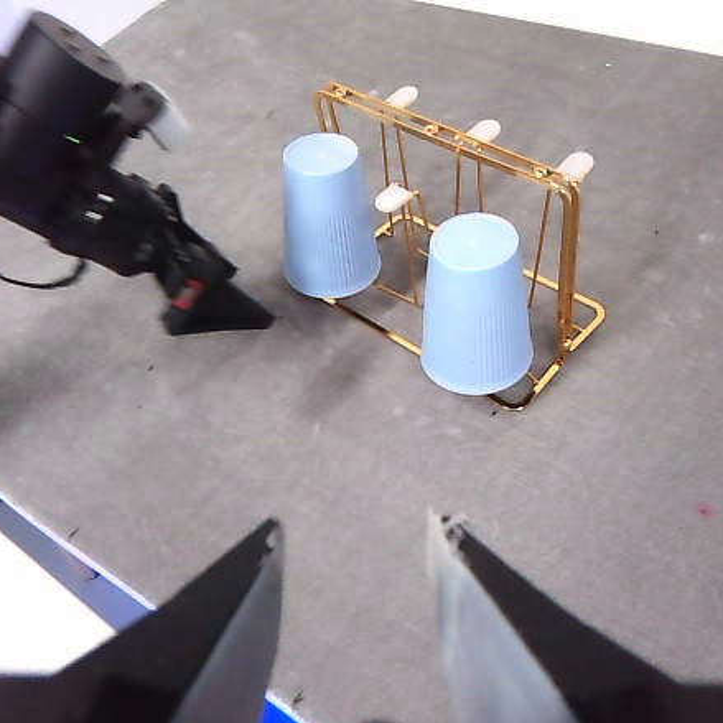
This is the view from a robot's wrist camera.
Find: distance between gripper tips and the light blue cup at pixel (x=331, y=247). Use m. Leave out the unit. 0.440
